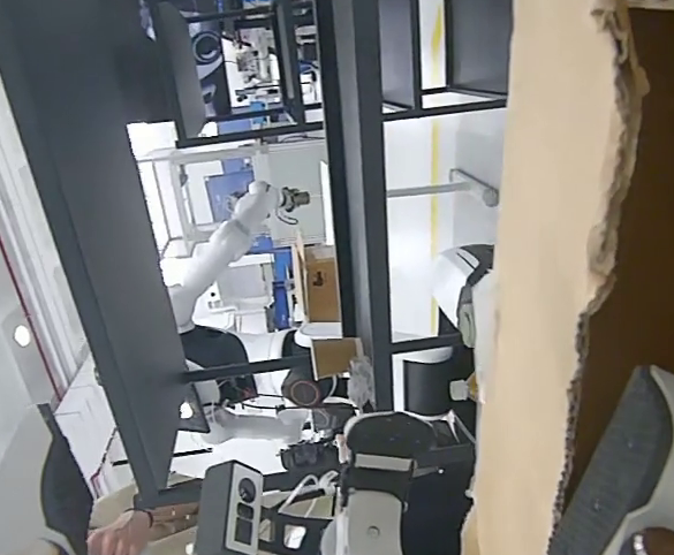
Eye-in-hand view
[INFO] deeper object, the spot at (672, 32) vs the spot at (81, 196): the spot at (81, 196)
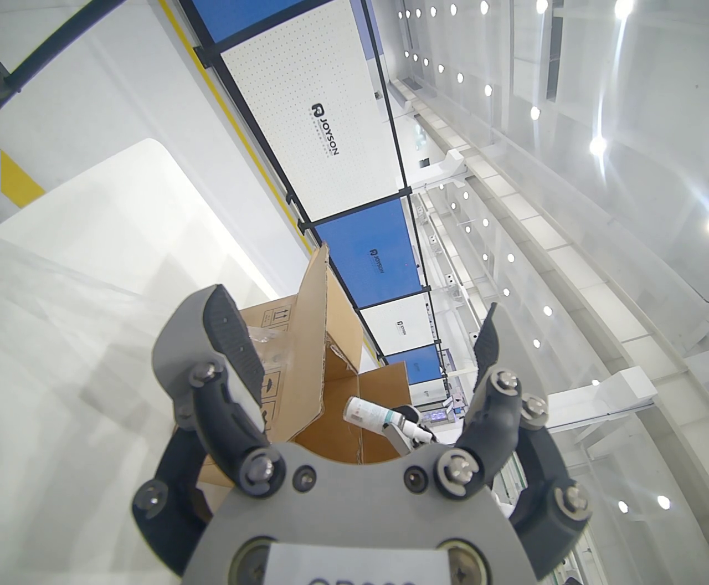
[INFO] deeper object, the spot at (646, 263) vs the spot at (463, 211): the spot at (463, 211)
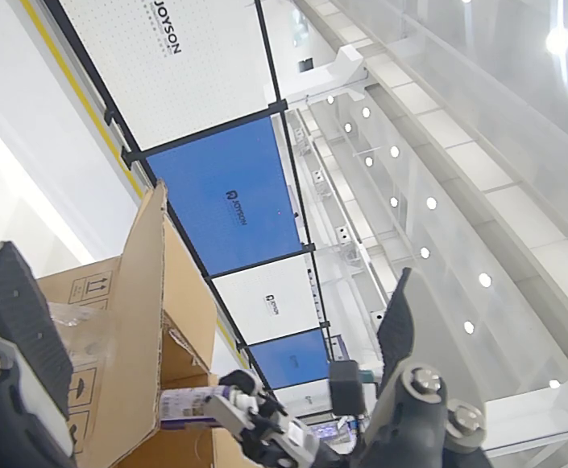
[INFO] deeper object, the spot at (157, 176) vs the spot at (303, 289): the spot at (303, 289)
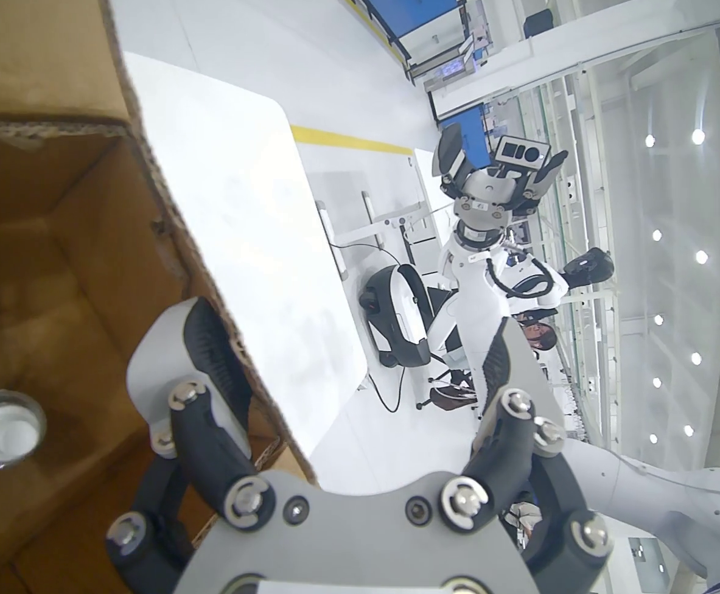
[INFO] deeper object, the spot at (545, 173) vs the spot at (593, 154): the spot at (593, 154)
